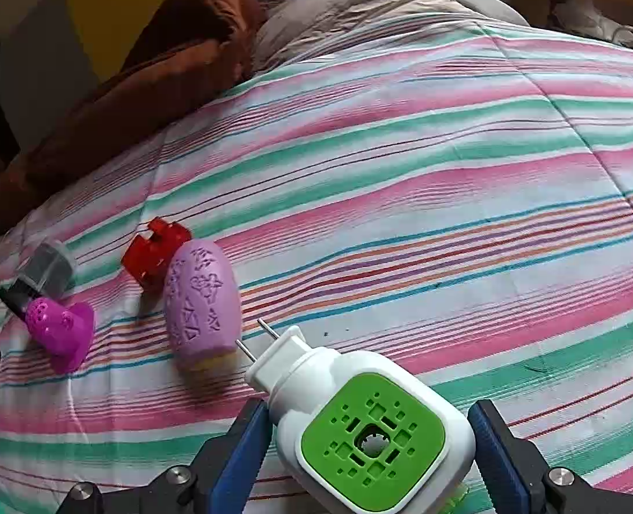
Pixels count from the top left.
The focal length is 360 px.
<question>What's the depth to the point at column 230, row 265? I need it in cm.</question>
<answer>The point at column 230, row 265 appears at a camera distance of 19.1 cm.</answer>
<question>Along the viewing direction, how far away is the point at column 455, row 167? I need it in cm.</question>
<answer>The distance from the camera to the point at column 455, row 167 is 20.0 cm.</answer>
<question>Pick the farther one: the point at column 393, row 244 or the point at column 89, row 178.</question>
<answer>When the point at column 393, row 244 and the point at column 89, row 178 are compared by camera distance, the farther is the point at column 89, row 178.</answer>
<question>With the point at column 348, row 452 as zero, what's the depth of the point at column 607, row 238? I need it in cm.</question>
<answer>The difference in camera distance, the point at column 607, row 238 minus the point at column 348, row 452, is 5.7 cm.</answer>
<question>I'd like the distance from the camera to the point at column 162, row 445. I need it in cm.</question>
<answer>From the viewpoint of this photo, the point at column 162, row 445 is 15.4 cm away.</answer>
